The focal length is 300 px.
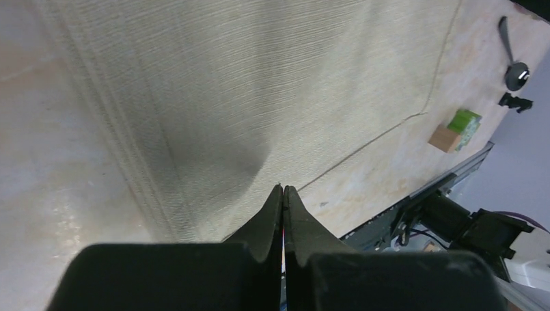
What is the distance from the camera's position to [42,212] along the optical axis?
0.110 metres

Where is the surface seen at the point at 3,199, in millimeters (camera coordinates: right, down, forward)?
(-90, 14, 100)

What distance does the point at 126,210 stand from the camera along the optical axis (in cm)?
13.3

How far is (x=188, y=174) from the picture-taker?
5.68 inches

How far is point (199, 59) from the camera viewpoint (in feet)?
0.379

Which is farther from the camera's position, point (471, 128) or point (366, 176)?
point (471, 128)

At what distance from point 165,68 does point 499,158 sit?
0.783 metres

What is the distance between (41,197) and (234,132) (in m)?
0.080

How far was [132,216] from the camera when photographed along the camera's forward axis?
13.6 cm

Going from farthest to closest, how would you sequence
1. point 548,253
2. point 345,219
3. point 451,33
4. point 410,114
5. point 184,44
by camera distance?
1. point 548,253
2. point 345,219
3. point 410,114
4. point 451,33
5. point 184,44

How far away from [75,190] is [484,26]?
1.140 feet

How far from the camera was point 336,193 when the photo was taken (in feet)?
0.871

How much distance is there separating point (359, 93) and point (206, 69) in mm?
117

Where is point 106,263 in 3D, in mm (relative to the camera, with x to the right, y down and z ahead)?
(-18, 12, 33)

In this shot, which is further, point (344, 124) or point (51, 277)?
point (344, 124)

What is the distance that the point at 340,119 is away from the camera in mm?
202

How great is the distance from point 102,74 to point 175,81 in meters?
0.025

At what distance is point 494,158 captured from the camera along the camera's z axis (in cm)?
66.6

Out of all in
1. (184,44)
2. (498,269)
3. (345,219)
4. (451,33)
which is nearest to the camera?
(184,44)

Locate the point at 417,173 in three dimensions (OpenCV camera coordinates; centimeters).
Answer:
(19.6, 2.4, 39.9)

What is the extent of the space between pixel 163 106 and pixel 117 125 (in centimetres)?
1.8

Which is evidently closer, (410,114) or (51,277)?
(51,277)

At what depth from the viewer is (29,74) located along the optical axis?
8.6 centimetres
